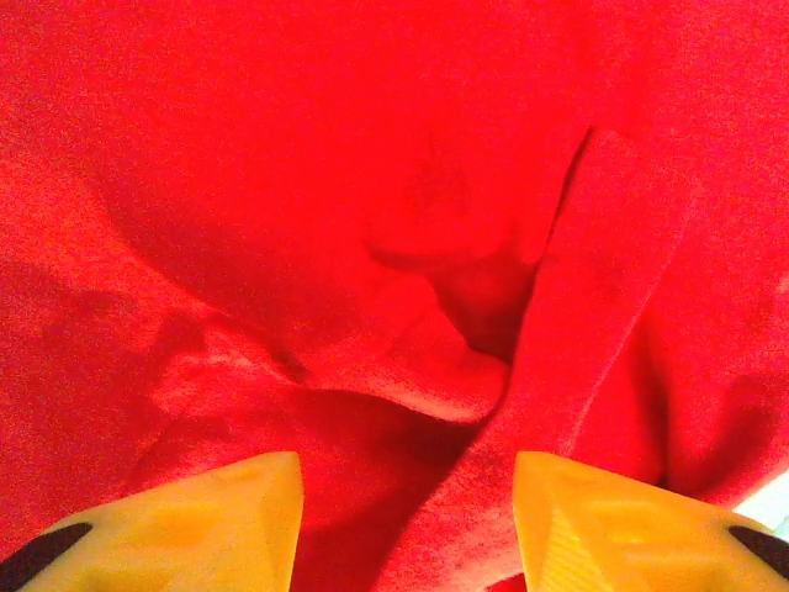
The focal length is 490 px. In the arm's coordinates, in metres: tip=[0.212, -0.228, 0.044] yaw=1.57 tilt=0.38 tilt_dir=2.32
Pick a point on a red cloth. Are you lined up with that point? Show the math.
Red cloth: pixel (291, 228)
Where the gripper would land: (376, 418)
Gap right in the image ~ -0.019 m
Gap up in the image ~ 0.047 m
Image right, in the arm's axes = (cos(yaw), sin(yaw)) = (cos(1.57), sin(1.57)) = (0.001, 1.000)
Image up, in the arm's axes = (-sin(yaw), cos(yaw)) = (-1.000, 0.001)
Move = gap right * image right + gap up * image up = -0.019 * (0.001, 1.000) + 0.047 * (-1.000, 0.001) = (-0.047, -0.019) m
Goal = tip + move = (0.212, -0.228) + (-0.047, -0.019) = (0.165, -0.247) m
Distance to move = sqrt((-0.047)**2 + (-0.019)**2) = 0.051 m
Lined up (within 0.02 m)? 0.051 >= 0.02, so no
